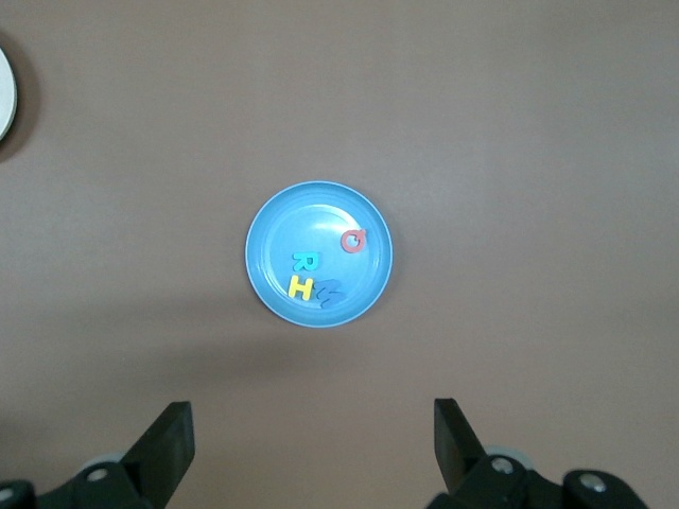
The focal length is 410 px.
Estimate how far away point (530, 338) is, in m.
0.589
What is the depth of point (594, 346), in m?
0.591
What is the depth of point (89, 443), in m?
0.581
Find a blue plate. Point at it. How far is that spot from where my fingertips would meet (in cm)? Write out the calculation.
Where the fingertips would meet: pixel (314, 405), depth ≈ 16.4 cm
Blue plate: pixel (319, 255), depth ≈ 56.9 cm
Forward = object depth - fingertip depth = 56.9 - 16.4 = 40.5 cm
Right of the fingertips ≈ -1.9 cm
Down from the fingertips ≈ -6.1 cm
Straight-line distance = √(forward² + right² + down²) = √(40.5² + (-1.9)² + (-6.1)²) = 41.0 cm
